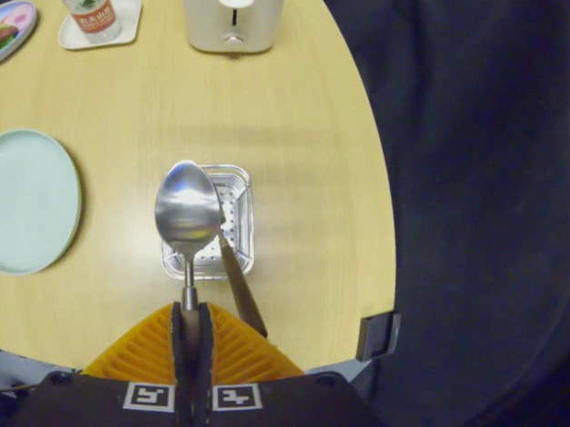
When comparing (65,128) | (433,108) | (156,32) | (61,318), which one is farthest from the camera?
(433,108)

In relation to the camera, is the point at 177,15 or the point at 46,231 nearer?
the point at 46,231

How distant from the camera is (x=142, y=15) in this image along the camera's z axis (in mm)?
326

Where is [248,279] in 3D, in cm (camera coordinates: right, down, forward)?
(-3.7, 8.6, 32.2)

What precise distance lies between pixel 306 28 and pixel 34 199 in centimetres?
51.5

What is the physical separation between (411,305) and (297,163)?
0.34 m

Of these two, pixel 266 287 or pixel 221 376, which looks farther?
pixel 266 287

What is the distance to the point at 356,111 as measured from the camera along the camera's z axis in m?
0.39

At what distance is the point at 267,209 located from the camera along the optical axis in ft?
1.10

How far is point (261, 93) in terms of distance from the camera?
1.178 ft

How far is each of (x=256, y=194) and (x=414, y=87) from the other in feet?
1.83

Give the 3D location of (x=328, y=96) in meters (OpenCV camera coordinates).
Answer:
(0.071, -0.186, 0.383)

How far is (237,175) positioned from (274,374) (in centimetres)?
27.3

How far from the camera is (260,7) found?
251 mm

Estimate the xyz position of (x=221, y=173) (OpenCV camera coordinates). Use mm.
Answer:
(-71, -52, 323)

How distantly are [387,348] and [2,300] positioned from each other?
1.724ft

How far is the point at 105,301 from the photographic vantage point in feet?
0.92

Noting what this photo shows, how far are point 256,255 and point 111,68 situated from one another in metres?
0.36

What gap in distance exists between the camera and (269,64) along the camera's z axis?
369 millimetres

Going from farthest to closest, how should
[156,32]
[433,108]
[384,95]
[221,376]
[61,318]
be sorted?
[384,95] > [433,108] > [156,32] > [61,318] > [221,376]

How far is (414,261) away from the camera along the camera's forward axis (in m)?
0.46

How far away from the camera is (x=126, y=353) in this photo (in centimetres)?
8.2

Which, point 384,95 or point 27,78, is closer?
point 27,78
